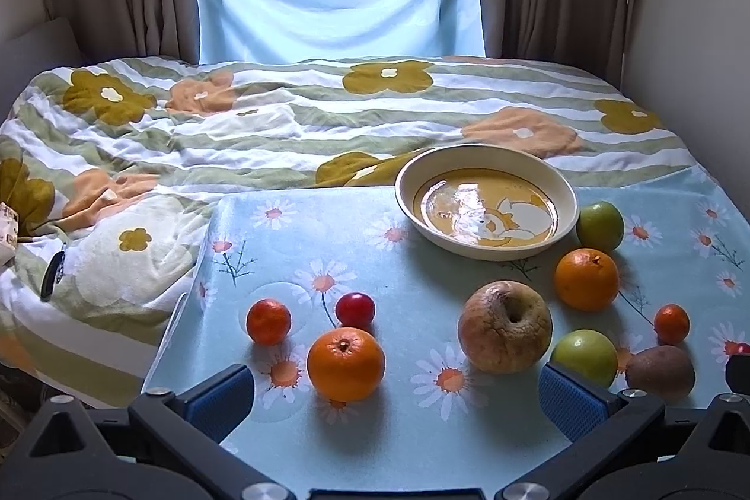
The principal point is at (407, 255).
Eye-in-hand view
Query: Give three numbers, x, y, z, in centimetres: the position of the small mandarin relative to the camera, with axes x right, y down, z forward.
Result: (-10.5, 4.5, 35.2)
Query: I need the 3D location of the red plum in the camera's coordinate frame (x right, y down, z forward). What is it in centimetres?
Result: (-3.4, 3.6, 36.9)
